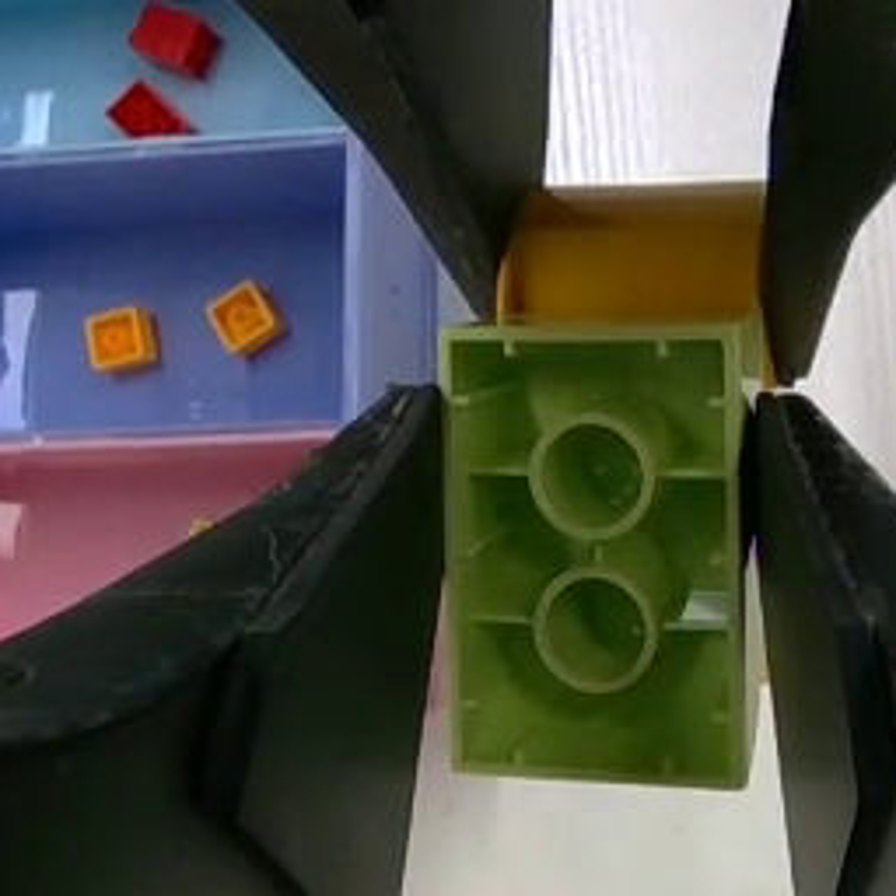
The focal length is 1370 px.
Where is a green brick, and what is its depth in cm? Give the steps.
Position in the image: (603, 652)
Edges: (594, 331), (605, 779)
Size in pixels = √((605 - 594)² + (779 - 331)²) = 448 px
Real size ≈ 4.7 cm
Distance = focal length · real size / size in pixels = 1370 · 4.7 / 448 = 14.4 cm
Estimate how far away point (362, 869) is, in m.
0.10
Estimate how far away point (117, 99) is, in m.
0.43
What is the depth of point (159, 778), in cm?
6.2
